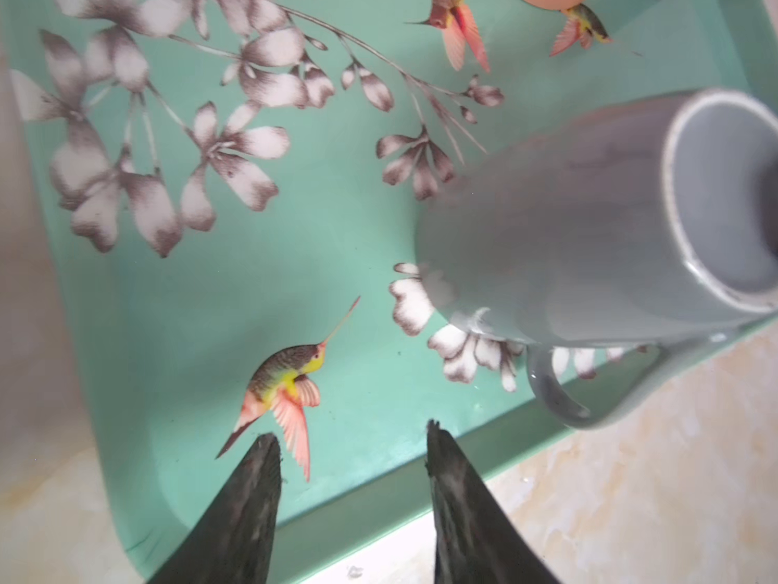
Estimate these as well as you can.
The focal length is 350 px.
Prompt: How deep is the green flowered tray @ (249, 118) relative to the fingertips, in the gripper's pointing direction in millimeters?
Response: 113 mm

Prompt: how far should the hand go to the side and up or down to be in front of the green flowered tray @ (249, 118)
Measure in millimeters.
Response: Left: 48 mm, up: 69 mm

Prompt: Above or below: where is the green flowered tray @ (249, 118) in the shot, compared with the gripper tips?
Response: Above

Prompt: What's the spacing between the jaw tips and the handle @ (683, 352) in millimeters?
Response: 101 mm

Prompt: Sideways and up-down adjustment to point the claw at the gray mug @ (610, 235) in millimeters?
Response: Right: 67 mm, up: 52 mm

